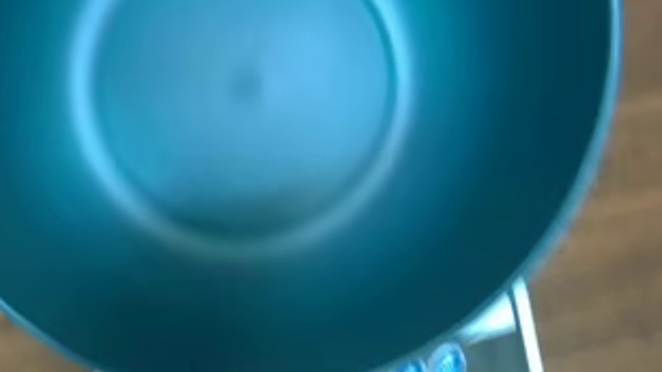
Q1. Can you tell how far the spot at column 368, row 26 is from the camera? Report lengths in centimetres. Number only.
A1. 23.5

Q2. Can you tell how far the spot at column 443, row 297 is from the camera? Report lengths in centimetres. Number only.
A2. 17.8

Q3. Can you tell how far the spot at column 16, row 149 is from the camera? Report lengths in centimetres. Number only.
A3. 18.9

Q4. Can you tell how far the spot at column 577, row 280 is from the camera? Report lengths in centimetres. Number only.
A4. 27.6

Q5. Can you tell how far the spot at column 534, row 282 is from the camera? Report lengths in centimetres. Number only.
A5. 27.4

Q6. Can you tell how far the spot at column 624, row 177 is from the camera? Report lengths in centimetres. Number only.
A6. 28.0

